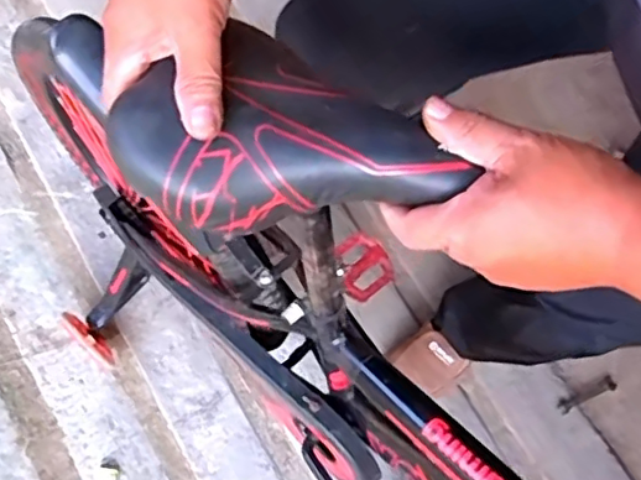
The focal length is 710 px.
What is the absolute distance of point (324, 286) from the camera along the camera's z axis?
21.95 inches

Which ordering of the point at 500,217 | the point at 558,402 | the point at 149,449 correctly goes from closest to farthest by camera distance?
the point at 500,217
the point at 149,449
the point at 558,402

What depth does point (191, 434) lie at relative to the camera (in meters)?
1.047

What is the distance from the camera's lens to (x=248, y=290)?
28.35 inches

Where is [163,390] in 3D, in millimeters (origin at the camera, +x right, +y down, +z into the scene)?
(-238, 229, 1065)

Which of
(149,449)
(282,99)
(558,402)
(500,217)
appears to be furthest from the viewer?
(558,402)

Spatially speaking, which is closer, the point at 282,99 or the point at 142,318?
the point at 282,99

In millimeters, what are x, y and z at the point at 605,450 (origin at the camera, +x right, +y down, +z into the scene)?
(448, 333, 1137)

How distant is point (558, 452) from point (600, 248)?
879mm

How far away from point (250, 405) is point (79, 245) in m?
0.370

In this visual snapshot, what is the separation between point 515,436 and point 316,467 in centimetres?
45.6

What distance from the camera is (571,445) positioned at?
1.131 m

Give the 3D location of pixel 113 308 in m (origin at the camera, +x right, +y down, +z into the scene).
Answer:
(-0.292, 0.097, 0.985)

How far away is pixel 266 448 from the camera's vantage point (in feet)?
3.486

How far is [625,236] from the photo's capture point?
0.337m

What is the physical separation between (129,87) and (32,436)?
2.559ft

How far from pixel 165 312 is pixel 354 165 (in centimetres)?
76.8

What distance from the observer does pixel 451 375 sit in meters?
1.107

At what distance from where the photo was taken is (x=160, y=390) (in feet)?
3.497

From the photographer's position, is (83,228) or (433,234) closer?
(433,234)

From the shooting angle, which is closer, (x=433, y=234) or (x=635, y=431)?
(x=433, y=234)

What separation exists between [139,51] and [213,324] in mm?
451

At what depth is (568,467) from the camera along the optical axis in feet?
3.668
